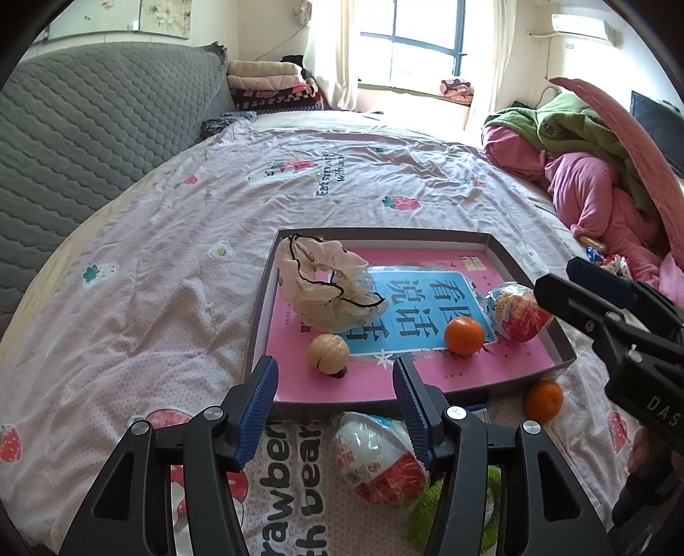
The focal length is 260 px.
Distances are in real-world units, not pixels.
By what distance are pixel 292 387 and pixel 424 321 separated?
0.140 m

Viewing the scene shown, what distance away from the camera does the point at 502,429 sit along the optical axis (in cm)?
6.8

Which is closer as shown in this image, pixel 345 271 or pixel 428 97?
pixel 345 271

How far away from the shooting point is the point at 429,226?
0.402 meters

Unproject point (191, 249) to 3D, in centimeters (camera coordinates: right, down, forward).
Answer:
(-19.9, -5.9, 31.6)

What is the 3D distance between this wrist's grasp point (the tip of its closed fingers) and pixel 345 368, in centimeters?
8.9

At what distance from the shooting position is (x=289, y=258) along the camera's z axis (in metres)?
0.228

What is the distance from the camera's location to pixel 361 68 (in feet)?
7.613

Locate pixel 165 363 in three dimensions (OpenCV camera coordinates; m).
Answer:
(-0.160, 0.065, 0.202)

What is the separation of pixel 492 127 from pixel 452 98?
2.029 m

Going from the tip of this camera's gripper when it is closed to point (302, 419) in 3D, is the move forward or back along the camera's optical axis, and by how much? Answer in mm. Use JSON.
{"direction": "forward", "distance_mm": 47}

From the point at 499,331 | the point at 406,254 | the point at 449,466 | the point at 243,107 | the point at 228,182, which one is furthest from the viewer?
the point at 243,107

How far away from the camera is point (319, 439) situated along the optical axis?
170 millimetres

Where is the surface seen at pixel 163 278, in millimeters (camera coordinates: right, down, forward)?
(-217, -18, 277)

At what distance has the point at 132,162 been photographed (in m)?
0.562

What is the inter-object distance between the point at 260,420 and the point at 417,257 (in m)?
0.292

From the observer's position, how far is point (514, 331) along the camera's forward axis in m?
0.207

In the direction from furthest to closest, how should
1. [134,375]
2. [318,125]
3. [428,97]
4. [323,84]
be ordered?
[428,97], [323,84], [318,125], [134,375]

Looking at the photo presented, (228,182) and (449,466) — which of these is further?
(228,182)

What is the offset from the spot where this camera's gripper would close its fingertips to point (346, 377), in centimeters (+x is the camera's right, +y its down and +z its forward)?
(0.8, 3.4, 7.8)

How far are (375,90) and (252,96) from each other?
1.439 metres

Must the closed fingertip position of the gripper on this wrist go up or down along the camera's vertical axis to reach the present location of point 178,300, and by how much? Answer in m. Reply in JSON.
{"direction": "up", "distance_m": 0.026}

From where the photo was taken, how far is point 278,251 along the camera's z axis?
0.762 feet

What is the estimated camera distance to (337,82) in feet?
6.176

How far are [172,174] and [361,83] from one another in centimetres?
250.5

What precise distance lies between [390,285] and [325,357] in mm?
129

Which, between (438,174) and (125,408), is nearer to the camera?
(125,408)
